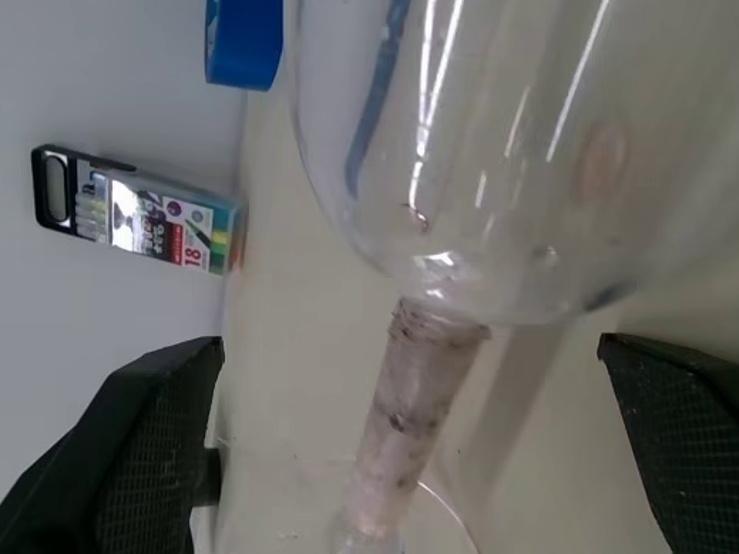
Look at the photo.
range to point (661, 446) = 80 millimetres.
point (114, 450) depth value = 60 millimetres.
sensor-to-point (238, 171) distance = 537 millimetres.
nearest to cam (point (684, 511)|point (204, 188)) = Point (684, 511).
